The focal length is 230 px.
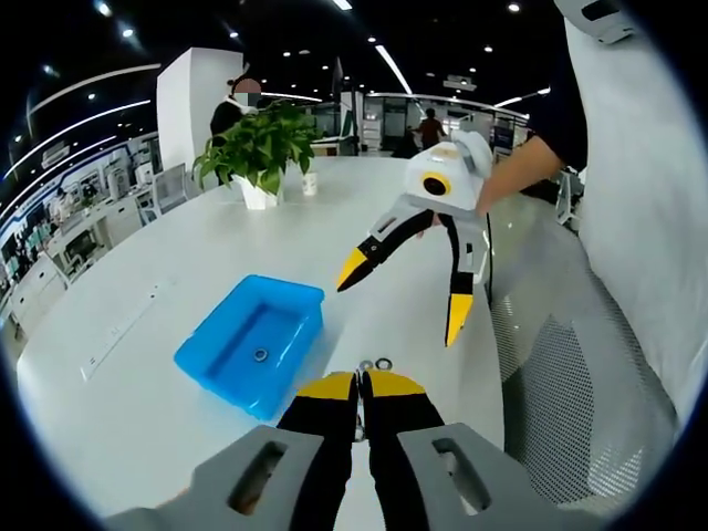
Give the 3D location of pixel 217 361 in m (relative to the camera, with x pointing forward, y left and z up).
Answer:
(0.235, 0.175, -0.116)

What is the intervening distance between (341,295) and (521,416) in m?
0.303

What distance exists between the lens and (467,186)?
0.184 meters

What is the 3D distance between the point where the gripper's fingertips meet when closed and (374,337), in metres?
0.171

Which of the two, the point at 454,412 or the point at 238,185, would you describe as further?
the point at 238,185

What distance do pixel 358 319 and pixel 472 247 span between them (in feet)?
0.576

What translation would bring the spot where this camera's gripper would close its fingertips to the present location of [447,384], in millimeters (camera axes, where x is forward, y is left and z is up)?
(107, -94, -71)

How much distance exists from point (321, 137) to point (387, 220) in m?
0.526

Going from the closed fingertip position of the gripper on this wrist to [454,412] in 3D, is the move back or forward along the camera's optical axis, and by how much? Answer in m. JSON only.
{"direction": "forward", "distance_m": 0.077}

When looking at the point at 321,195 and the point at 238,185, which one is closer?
the point at 321,195

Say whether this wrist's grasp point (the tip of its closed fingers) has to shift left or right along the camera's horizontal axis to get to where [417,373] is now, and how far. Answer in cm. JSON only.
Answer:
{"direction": "right", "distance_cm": 6.2}

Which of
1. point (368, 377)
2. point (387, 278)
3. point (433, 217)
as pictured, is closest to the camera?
point (368, 377)

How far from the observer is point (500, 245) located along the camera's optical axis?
7.071 feet

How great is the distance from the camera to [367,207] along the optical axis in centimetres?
67.2

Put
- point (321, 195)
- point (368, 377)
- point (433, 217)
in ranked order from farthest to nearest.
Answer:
point (321, 195) → point (433, 217) → point (368, 377)

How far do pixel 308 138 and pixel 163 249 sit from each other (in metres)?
0.527

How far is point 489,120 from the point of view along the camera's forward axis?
14.213ft

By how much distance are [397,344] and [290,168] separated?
1.320 meters

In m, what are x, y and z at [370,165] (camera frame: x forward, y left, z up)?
(1.321, -0.068, 0.616)

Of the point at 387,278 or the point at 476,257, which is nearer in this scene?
the point at 476,257

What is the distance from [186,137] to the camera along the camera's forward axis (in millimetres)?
2034

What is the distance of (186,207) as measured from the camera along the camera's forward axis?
0.822 metres

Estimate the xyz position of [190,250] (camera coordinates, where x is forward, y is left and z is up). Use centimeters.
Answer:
(47.8, 42.2, 4.2)

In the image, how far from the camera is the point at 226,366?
0.233 meters

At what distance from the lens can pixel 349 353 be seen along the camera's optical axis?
264 millimetres

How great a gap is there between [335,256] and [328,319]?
164 mm

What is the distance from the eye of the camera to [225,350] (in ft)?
0.822
